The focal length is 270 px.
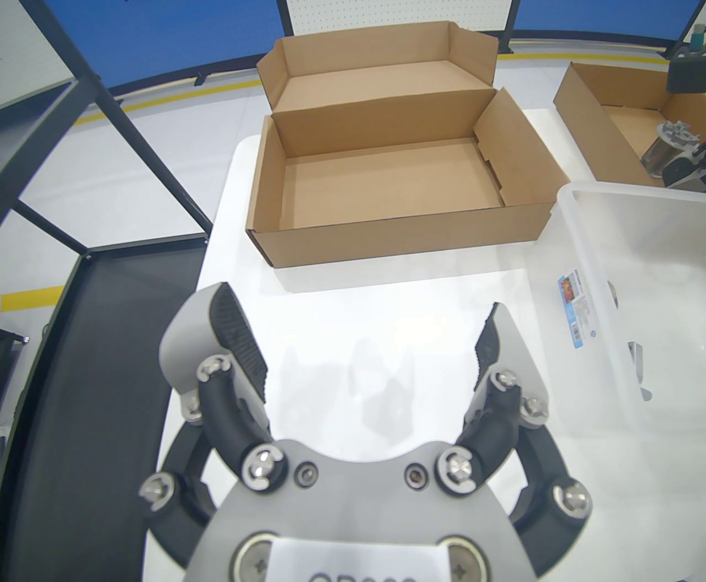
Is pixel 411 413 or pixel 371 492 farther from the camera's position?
pixel 411 413

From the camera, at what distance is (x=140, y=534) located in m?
0.34

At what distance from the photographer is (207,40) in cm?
136.0

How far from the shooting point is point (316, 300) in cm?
28.4

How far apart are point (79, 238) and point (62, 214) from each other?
253 millimetres

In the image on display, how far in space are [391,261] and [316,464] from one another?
0.25m

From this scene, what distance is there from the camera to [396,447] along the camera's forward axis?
0.22 metres

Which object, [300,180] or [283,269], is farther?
[300,180]

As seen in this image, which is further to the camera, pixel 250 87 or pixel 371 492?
pixel 250 87

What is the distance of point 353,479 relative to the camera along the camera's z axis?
60 millimetres

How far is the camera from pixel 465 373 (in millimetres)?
240

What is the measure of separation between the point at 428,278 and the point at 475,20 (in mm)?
2029

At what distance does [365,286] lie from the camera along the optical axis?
28.7 centimetres

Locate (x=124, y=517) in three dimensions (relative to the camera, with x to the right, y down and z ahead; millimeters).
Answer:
(-333, 330, 350)

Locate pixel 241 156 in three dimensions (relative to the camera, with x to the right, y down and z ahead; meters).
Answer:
(-0.171, -0.214, 0.405)

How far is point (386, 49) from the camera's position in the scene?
0.44m

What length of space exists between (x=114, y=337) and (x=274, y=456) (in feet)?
2.06

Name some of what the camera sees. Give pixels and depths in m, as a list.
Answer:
- white counter (385,280): 0.288 m
